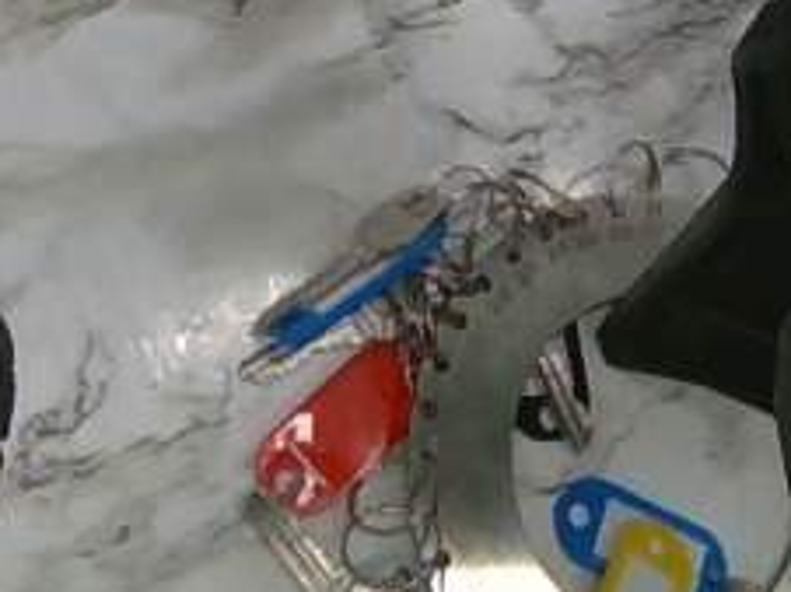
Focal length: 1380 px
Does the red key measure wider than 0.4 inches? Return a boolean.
true
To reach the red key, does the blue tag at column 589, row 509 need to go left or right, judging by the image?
left
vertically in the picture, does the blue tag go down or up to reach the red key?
up
